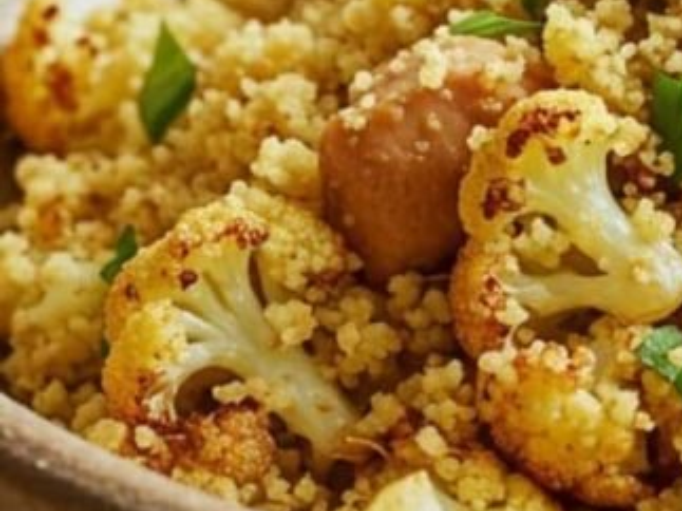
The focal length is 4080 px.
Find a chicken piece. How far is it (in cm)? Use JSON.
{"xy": [419, 148], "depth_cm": 60.7}
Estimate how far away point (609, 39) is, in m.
0.61
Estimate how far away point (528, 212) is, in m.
0.59
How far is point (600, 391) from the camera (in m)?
0.58
